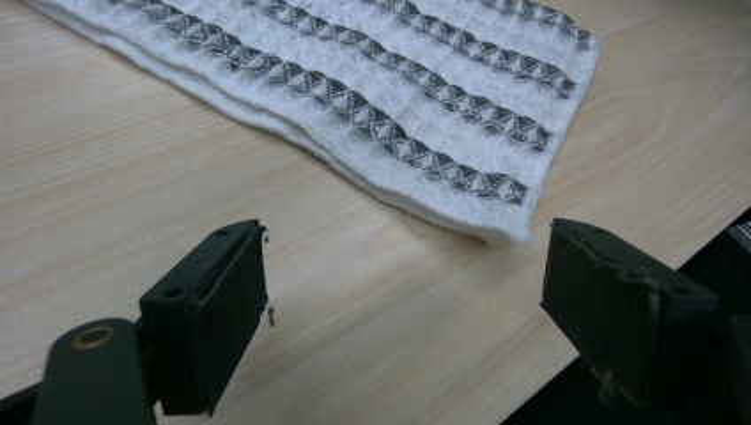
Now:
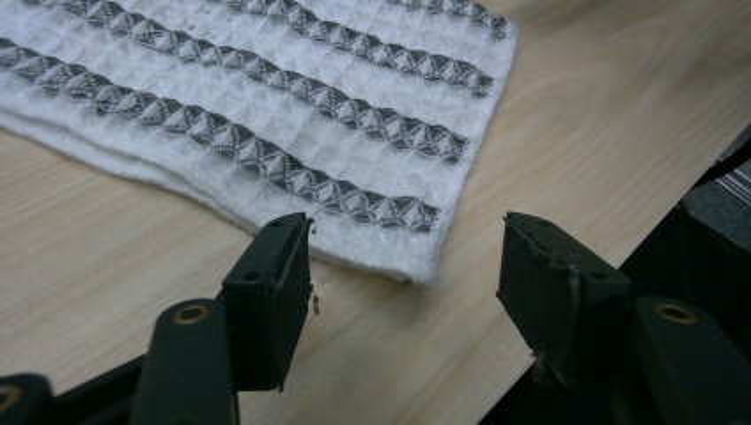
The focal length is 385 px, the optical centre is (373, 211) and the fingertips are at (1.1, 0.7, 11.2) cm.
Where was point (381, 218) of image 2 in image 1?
[476, 189]
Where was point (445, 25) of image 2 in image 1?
[535, 31]
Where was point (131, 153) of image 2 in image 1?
[260, 104]
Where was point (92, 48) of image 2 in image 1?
[226, 13]
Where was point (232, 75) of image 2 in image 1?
[347, 50]
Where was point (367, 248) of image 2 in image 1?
[467, 211]
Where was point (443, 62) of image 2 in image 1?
[532, 64]
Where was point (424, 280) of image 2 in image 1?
[521, 241]
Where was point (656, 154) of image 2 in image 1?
[721, 171]
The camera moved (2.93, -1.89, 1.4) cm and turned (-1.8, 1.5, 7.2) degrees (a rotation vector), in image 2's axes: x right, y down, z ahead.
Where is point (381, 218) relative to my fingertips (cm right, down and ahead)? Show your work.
Same point in image 1: (476, 189)
Lens distortion: small
With the camera's turn undone = (476, 189) rotated by (1.8, -1.5, -7.2) degrees = (461, 165)
Disparity in x = 461 - 381 = 80 px
Pixels from centre = 461 - 373 = 88 px
Depth = (focal length × move right - pixels from centre × move ahead) / disparity = (385 × 2.93 - 88 × 1.4) / 80 = (1128.05 - 123.2) / 80 = 1004.85 / 80 = 12.6 cm
Right of the camera = (x - centre x) × depth / focal length = (381 - 373) × 12.6 / 385 = 0.3 cm
Down from the camera = (y - centre y) × depth / focal length = (218 - 211) × 12.6 / 385 = 0.2 cm
Offset = (right, down, depth) - fingertips = (0.3, 0.2, 12.6) - (1.1, 0.7, 11.2) = (-0.8, -0.5, 1.4) cm
If I closed now, would that point be between the fingertips? maybe
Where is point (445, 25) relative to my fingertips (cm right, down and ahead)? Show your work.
Same point in image 1: (535, 31)
Lens distortion: small
With the camera's turn undone = (535, 31) rotated by (1.8, -1.5, -7.2) degrees = (501, -1)
Disparity in x = 501 - 445 = 56 px
Pixels from centre = 501 - 373 = 128 px
Depth = (focal length × move right - pixels from centre × move ahead) / disparity = (385 × 2.93 - 128 × 1.4) / 56 = (1128.05 - 179.2) / 56 = 948.85 / 56 = 16.9 cm
Right of the camera = (x - centre x) × depth / focal length = (445 - 373) × 16.9 / 385 = 3.2 cm
Down from the camera = (y - centre y) × depth / focal length = (25 - 211) × 16.9 / 385 = -8.2 cm
Offset = (right, down, depth) - fingertips = (3.2, -8.2, 16.9) - (1.1, 0.7, 11.2) = (2.1, -8.9, 5.7) cm
If I closed now, would that point be between the fingertips? no
